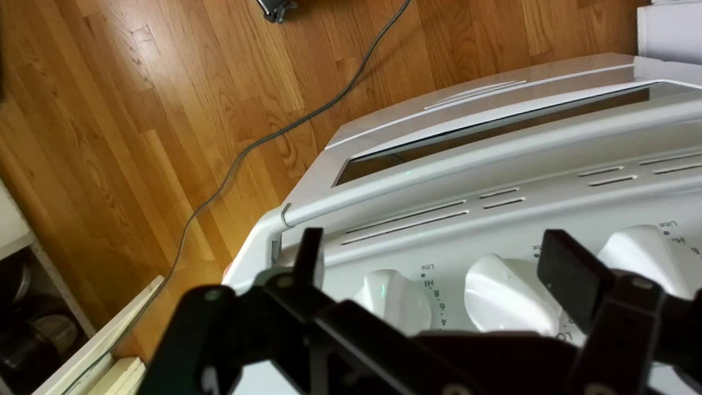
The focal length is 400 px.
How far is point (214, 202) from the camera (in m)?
1.267
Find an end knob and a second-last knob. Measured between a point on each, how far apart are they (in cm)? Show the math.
End knob: at (397, 298), depth ≈ 23.2 cm
Second-last knob: at (510, 297), depth ≈ 21.0 cm
Offset across the image ≈ 5.6 cm
Depth offset = 23.2 - 21.0 = 2.2 cm
Total distance = √(offset across the image² + depth offset²) = √(5.6² + 2.2²) = 6.0 cm
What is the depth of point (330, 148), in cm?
77.6
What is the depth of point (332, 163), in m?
0.647
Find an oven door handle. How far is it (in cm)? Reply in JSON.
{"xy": [493, 159], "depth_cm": 29.2}
